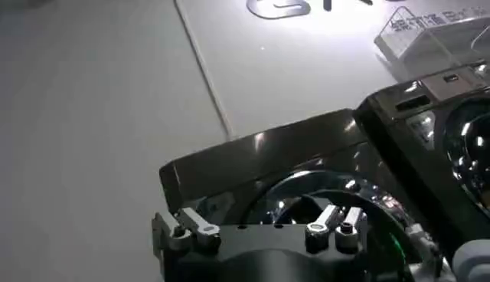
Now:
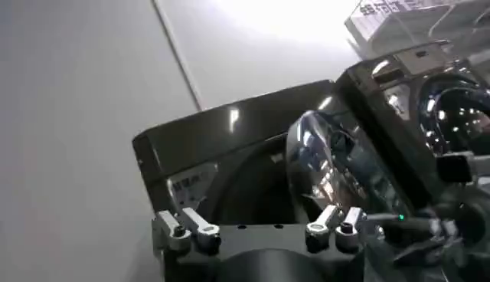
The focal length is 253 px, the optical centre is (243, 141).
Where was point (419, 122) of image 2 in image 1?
[445, 152]
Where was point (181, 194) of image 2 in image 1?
hidden
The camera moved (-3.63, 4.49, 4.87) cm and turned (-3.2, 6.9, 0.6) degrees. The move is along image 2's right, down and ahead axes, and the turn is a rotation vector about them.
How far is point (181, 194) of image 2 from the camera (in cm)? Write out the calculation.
In image 1: hidden, so can't triangulate
Depth by eye ~ 57.4 cm
